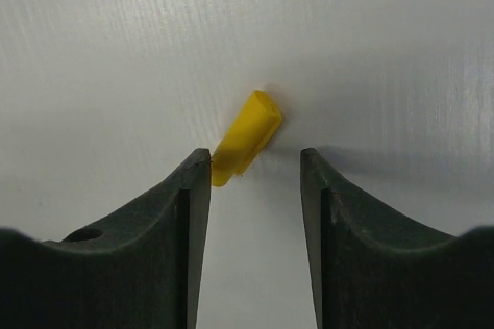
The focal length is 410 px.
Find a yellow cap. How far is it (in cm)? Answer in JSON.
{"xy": [247, 135], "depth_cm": 14.6}
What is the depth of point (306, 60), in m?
0.139
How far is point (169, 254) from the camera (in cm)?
7.9
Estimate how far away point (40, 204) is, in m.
0.202
